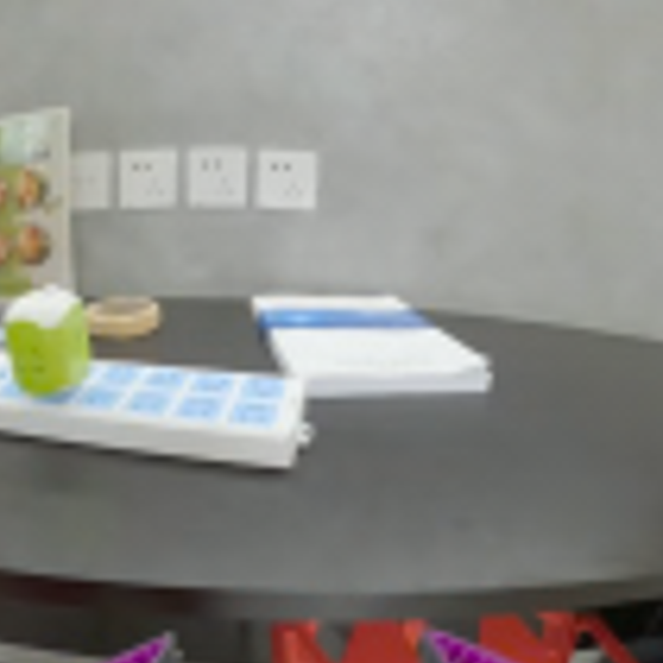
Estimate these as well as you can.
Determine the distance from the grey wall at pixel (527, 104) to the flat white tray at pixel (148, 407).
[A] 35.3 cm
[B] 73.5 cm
B
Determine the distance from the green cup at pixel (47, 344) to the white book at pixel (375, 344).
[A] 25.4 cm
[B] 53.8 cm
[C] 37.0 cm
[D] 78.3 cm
C
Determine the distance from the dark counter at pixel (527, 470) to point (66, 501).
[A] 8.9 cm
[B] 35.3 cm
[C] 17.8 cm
B
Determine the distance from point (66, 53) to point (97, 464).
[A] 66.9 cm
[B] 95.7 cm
A
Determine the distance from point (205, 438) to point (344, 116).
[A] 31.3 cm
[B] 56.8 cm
B
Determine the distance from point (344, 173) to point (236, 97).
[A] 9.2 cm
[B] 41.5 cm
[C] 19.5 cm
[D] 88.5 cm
C
